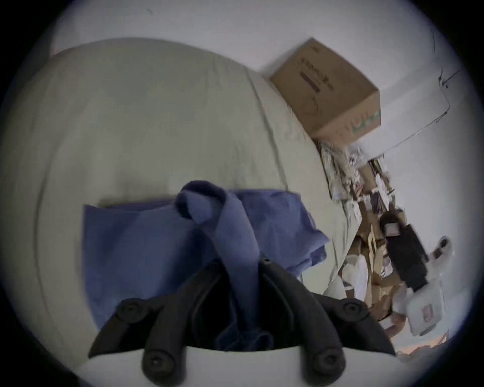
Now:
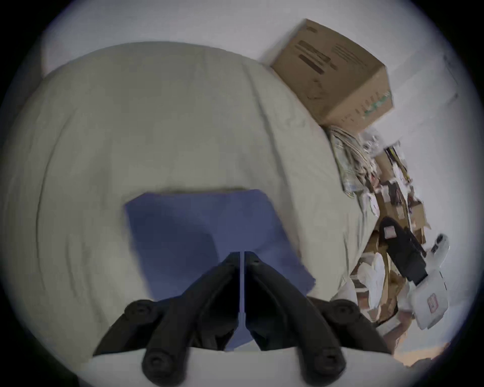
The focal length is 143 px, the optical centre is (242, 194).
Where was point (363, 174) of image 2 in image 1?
[348, 184]
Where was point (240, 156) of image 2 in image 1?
[252, 164]
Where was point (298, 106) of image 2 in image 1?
[294, 119]
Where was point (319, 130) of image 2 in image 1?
[311, 143]
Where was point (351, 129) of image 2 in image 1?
[338, 143]
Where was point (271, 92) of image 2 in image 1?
[272, 104]
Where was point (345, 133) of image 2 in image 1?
[334, 147]
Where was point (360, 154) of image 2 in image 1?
[346, 166]
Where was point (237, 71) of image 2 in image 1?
[243, 80]
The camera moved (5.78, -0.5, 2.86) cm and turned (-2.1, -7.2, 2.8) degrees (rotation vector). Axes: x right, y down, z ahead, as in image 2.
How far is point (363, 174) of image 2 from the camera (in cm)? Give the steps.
Same point in image 1: (348, 184)
Lens distortion: too large to triangulate
Estimated depth ~ 54.0 cm
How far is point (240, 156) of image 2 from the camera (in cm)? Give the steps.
Same point in image 1: (252, 164)
Lens distortion: small
Without the rotation = (252, 164) rotated by (2.1, 7.2, -2.8) degrees = (269, 157)
Parallax in x = 269 - 240 = 29 px
Pixels from centre = 269 - 242 = 27 px
Depth = (focal length * move right - pixels from centre * move ahead) / parallax = (143 * 5.78 - 27 * 2.86) / 29 = (826.54 - 77.22) / 29 = 749.32 / 29 = 25.8 cm
